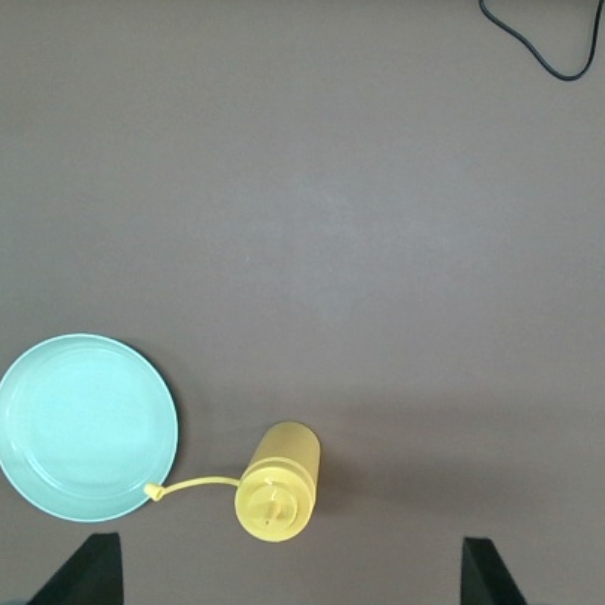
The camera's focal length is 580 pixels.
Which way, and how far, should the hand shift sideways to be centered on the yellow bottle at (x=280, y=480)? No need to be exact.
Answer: The lateral move that lines the hand up with the yellow bottle at (x=280, y=480) is 1in to the left.
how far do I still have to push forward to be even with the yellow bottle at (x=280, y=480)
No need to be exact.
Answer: The approach-axis offset between the TCP and the yellow bottle at (x=280, y=480) is 11in.
